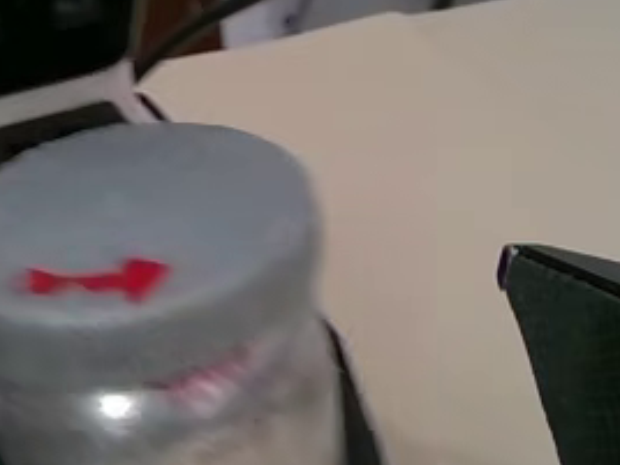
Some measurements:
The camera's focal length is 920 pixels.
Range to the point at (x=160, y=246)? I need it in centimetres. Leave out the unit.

10.4

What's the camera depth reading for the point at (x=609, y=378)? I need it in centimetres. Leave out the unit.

8.8

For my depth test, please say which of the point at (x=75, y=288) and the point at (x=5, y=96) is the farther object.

point at (x=5, y=96)

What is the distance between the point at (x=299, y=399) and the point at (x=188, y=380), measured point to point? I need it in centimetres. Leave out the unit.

1.9

